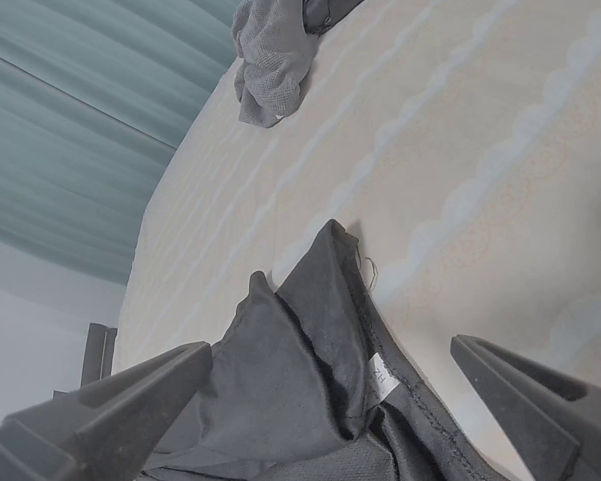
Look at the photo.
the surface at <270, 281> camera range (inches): 8.9
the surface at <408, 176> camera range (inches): 5.8
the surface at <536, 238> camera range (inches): 3.4
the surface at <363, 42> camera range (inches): 9.2
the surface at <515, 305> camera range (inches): 3.4
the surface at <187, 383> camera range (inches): 3.2
